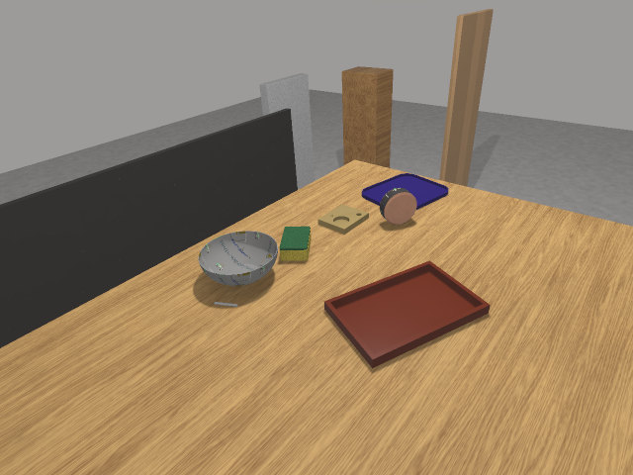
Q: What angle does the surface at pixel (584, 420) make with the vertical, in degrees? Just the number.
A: 90
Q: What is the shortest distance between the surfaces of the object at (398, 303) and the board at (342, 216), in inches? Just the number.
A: 8.1
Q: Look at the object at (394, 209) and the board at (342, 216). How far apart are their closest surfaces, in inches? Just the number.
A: 1.5
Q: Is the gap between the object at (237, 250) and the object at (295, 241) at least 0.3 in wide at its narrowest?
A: Yes.
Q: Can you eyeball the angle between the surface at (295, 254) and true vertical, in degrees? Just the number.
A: 0
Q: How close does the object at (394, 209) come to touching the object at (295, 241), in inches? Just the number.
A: 6.9
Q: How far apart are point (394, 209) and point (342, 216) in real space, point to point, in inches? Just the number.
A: 5.1
